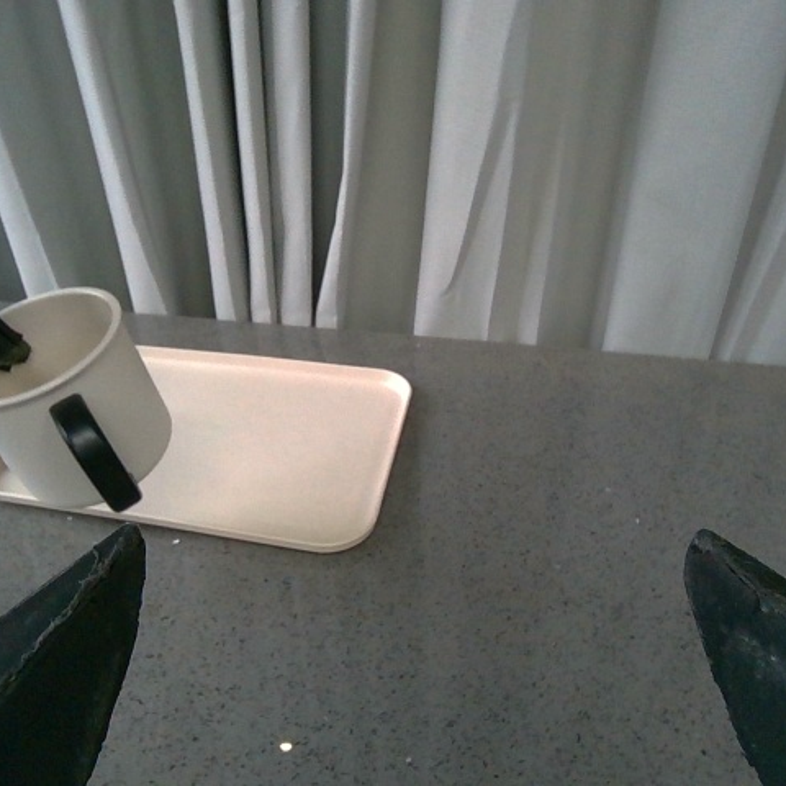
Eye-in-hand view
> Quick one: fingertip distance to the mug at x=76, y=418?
10.0 inches
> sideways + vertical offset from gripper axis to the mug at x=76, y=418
left: 5.7 inches and down: 3.6 inches
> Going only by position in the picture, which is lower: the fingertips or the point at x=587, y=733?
the point at x=587, y=733
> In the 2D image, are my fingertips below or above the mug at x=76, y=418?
below
